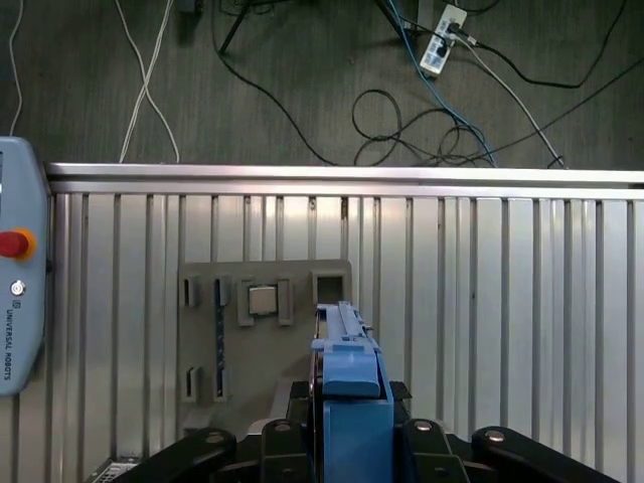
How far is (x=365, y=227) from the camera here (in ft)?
1.62

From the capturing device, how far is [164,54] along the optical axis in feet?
4.43

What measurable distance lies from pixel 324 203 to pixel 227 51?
1.10 m

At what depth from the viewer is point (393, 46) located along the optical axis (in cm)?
135.3

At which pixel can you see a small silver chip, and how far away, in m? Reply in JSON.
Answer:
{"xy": [261, 300], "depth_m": 0.471}

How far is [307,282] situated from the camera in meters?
0.48

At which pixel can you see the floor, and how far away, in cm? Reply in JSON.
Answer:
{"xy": [443, 92], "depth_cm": 135.8}

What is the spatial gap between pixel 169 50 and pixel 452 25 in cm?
95.9

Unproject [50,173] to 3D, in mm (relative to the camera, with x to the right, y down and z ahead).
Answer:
(-332, -90, 489)

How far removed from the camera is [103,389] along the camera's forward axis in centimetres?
48.4

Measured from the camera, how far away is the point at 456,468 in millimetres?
92

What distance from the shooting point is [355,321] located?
0.19m

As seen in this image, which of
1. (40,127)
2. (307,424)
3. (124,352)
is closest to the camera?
(307,424)

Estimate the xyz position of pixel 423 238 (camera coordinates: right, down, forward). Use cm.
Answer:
(12.8, -0.9, 49.5)

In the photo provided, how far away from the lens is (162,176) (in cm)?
49.1

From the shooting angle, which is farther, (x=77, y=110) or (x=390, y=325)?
(x=77, y=110)

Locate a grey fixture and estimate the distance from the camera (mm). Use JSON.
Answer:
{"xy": [263, 332], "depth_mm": 480}

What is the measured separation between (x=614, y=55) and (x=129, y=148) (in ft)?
5.59

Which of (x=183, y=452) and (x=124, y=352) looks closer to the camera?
(x=183, y=452)

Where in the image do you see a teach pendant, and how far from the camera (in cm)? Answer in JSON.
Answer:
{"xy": [15, 282], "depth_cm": 45.0}

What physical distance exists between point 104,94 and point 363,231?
1.27m
